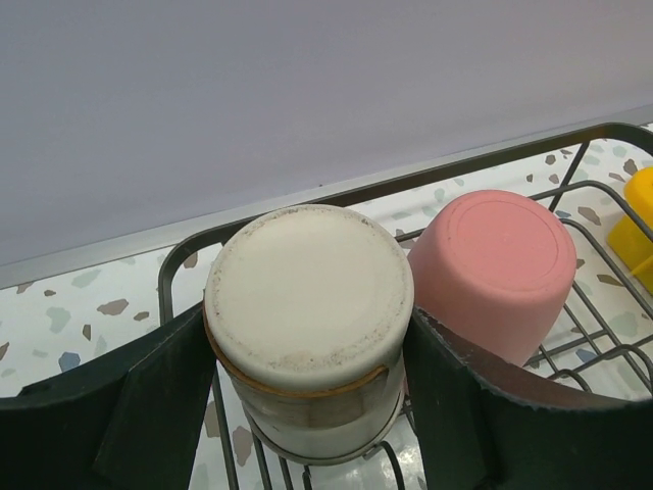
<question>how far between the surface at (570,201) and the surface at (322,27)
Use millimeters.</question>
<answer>239 millimeters</answer>
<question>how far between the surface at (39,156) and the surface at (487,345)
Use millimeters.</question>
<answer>284 millimeters</answer>
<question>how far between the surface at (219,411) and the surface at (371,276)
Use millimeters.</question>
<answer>99 millimeters</answer>
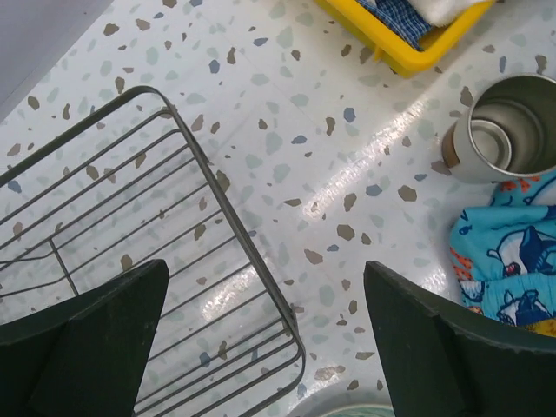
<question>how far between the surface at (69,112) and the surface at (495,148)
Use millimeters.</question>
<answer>465 millimeters</answer>
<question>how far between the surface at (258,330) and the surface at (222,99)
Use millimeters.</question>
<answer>248 millimeters</answer>
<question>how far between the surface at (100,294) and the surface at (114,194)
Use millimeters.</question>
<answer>304 millimeters</answer>
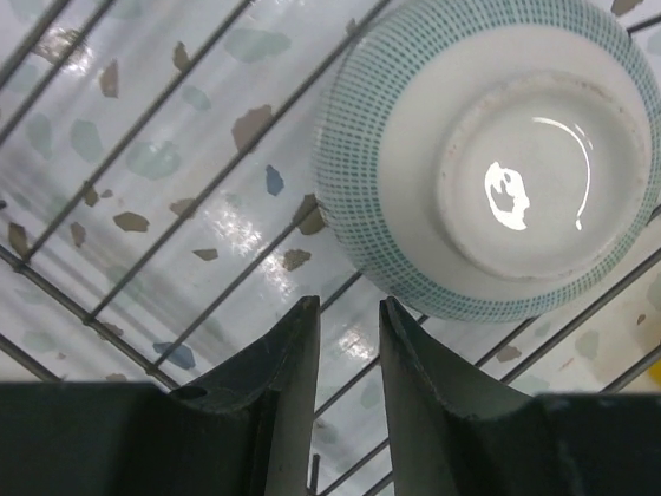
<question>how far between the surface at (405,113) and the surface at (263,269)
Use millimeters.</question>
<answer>104 millimeters</answer>
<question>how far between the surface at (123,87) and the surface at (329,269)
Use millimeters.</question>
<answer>106 millimeters</answer>
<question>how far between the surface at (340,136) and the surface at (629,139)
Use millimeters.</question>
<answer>71 millimeters</answer>
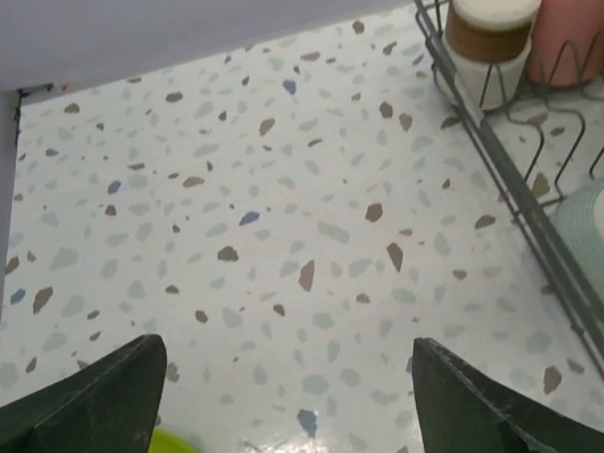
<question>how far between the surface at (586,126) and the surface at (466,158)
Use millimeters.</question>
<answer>108 millimeters</answer>
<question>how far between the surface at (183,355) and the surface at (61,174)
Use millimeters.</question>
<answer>244 millimeters</answer>
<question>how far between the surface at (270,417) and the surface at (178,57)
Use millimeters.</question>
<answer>406 millimeters</answer>
